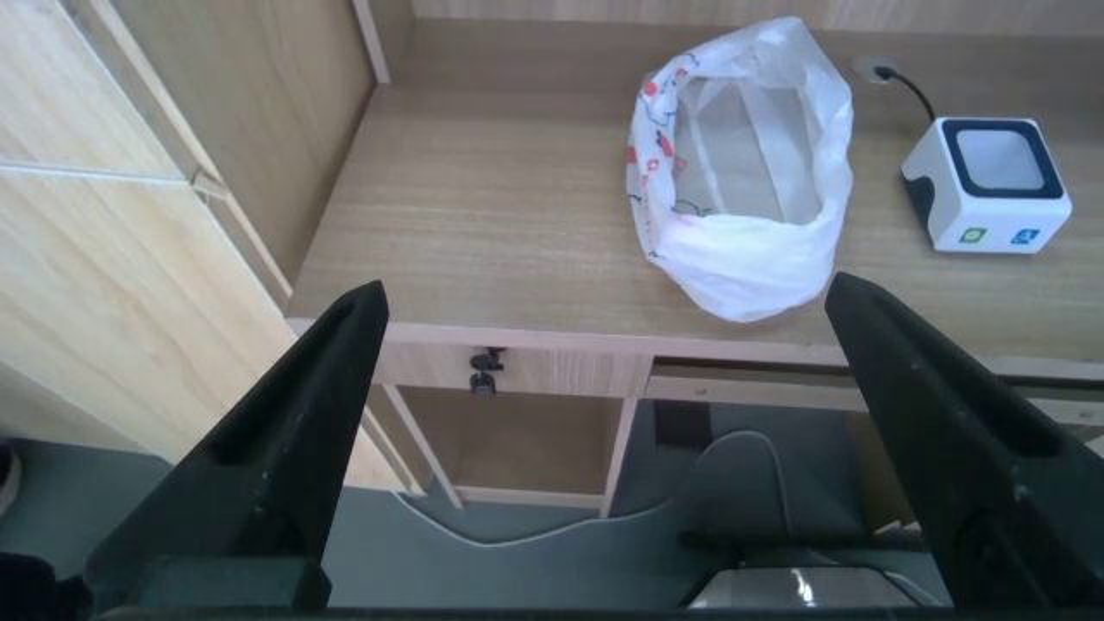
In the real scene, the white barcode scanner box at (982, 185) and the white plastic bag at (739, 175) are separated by 201 mm, point to point.
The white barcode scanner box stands 66 mm high.
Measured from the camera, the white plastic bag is 570 mm away.
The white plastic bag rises 98 mm from the table.
